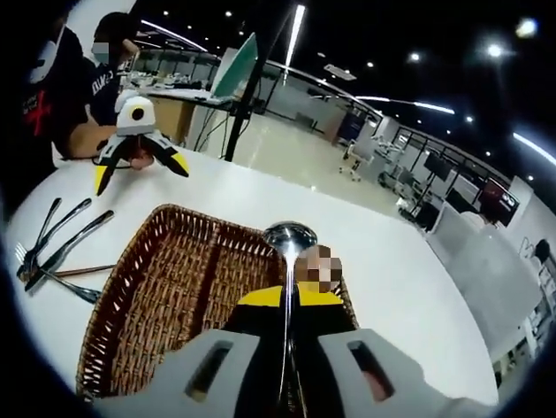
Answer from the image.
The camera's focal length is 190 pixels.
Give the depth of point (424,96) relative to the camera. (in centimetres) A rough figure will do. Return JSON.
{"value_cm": 268}

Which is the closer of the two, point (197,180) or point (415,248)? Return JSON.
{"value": "point (197,180)"}

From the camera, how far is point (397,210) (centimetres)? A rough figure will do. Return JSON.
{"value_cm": 347}

